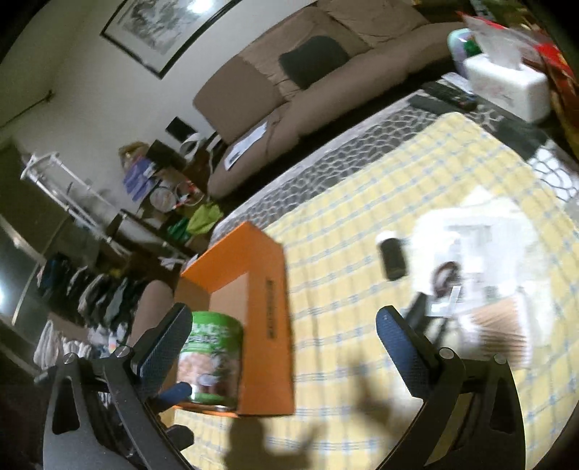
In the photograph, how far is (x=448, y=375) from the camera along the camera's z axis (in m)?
0.050

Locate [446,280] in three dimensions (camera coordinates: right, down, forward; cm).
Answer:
(14.7, 3.7, 16.0)

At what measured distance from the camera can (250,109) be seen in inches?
51.36

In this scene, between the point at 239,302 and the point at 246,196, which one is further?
the point at 246,196

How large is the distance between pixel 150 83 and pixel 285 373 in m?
2.090

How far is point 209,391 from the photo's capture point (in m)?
0.176

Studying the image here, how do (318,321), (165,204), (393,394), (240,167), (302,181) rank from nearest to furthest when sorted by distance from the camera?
(393,394), (318,321), (302,181), (240,167), (165,204)

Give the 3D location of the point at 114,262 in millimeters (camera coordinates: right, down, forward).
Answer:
(-1018, 135, 1047)

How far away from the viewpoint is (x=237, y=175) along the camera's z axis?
3.555ft

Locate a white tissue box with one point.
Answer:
[506,83]

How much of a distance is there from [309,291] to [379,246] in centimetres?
12.3

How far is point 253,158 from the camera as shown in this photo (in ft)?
3.359

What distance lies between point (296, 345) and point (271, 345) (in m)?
0.044

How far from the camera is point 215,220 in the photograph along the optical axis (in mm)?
1420

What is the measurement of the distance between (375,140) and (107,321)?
4.115 feet

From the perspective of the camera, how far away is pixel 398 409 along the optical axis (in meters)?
0.152

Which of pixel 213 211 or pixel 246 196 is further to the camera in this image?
pixel 213 211

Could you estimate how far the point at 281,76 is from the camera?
3.543ft
